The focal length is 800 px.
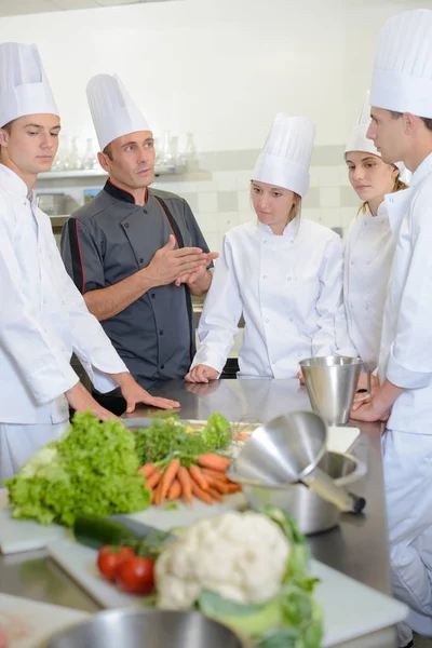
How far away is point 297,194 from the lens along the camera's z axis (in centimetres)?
292

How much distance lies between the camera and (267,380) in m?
2.84

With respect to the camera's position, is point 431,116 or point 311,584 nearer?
point 311,584

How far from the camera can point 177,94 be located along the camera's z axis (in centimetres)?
523

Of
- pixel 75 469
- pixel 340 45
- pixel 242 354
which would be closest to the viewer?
pixel 75 469

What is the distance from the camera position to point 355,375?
2.06 m

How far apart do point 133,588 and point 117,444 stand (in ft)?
1.35

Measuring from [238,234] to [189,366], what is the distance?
22.1 inches

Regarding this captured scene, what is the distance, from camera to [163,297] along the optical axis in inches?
121

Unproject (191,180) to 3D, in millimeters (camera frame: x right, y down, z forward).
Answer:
(-160, -945, 5289)

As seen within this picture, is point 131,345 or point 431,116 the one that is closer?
point 431,116

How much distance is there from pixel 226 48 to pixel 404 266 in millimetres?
3501

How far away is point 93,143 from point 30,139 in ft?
10.1

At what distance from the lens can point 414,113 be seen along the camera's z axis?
2111mm

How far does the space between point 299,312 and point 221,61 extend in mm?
2856

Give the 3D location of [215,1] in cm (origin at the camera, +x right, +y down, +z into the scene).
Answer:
(0, -207, 515)

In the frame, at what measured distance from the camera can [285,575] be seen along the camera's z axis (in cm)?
103

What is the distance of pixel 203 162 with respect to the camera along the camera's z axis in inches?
207

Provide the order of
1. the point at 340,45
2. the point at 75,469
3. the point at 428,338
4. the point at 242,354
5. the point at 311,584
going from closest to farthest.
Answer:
the point at 311,584 → the point at 75,469 → the point at 428,338 → the point at 242,354 → the point at 340,45

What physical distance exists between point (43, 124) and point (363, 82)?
3109mm

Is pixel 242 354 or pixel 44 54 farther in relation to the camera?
pixel 44 54

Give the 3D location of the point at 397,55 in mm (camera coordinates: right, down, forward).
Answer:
(496, -732, 2184)

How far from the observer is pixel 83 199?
5418mm
